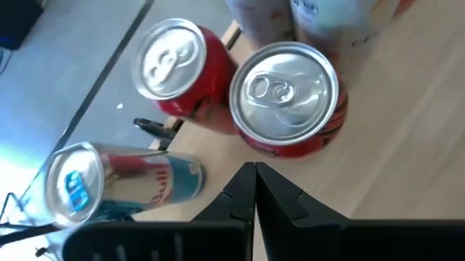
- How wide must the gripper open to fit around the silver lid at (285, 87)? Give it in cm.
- around 5.3 centimeters
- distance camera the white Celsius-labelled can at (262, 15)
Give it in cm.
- around 16.4 centimeters
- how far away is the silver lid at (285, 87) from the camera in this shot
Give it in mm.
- around 114 millimeters
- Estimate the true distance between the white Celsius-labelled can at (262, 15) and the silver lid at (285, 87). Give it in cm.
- around 7.9 centimeters
